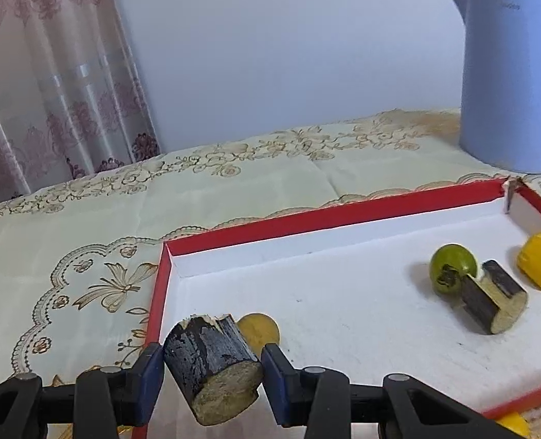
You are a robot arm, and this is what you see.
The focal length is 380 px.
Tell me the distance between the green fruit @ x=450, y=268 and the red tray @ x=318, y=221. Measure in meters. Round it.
0.11

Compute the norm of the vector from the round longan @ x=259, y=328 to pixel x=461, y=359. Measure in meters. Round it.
0.12

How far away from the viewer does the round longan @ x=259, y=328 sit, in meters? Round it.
0.21

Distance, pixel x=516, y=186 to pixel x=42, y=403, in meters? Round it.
0.37

